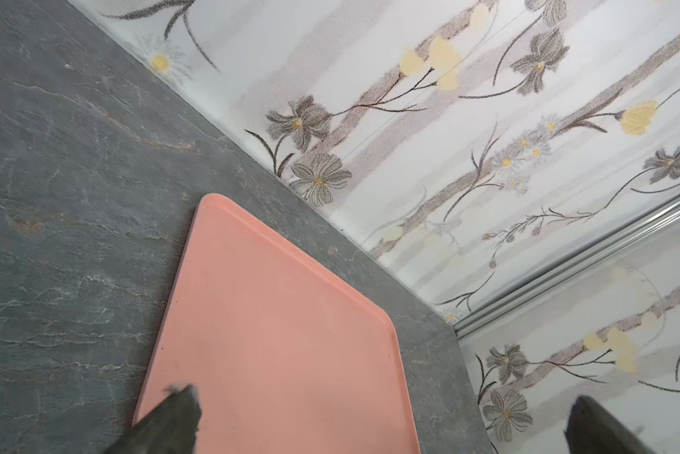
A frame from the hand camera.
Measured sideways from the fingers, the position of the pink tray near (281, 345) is 10.4 centimetres to the left.
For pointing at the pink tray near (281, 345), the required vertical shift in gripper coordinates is down.
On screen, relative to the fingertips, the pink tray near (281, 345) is higher.
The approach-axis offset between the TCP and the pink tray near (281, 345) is 23.4 centimetres.
